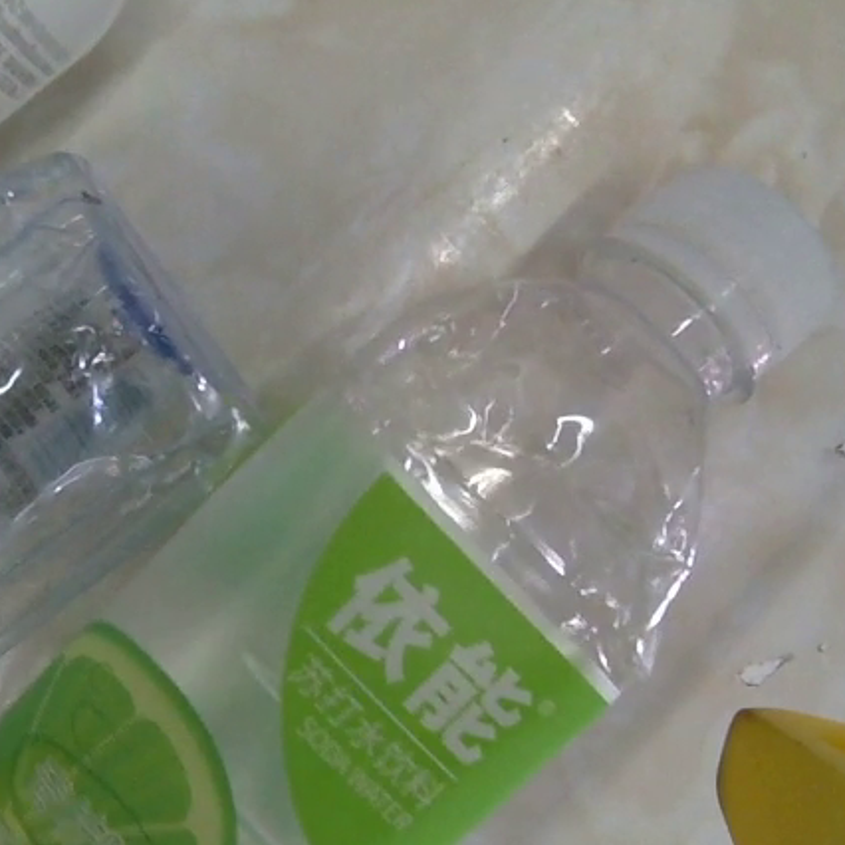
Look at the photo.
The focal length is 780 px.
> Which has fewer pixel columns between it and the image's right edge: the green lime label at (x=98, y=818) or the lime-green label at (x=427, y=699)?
The lime-green label
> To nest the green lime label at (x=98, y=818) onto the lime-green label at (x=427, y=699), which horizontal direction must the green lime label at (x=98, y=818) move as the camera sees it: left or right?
Right
